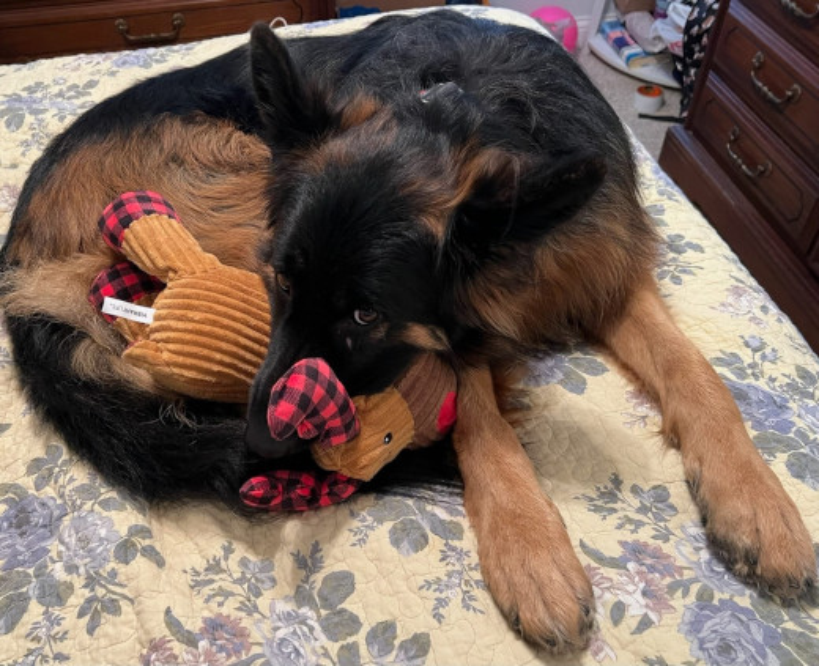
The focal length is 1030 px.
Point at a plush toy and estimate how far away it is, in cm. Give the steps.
Position in the image: (230, 350)
Edges: (101, 230), (394, 457)
Size in pixels = sqrt((394 - 101)**2 + (457 - 230)**2) = 371 px
Physical size ~ 26.6 cm
Depth = focal length * physical size / size in pixels = 1030 * 26.6 / 371 = 73.8 cm
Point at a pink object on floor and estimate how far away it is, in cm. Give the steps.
Position in the image: (559, 24)
Edges: (537, 8), (577, 43)
Size in pixels = sqrt((577 - 537)**2 + (43 - 8)**2) = 53 px
Physical size ~ 9.8 cm
Depth = focal length * physical size / size in pixels = 1030 * 9.8 / 53 = 190.5 cm
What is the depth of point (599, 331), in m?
0.883
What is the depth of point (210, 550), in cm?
70.7
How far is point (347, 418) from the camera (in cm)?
69.0
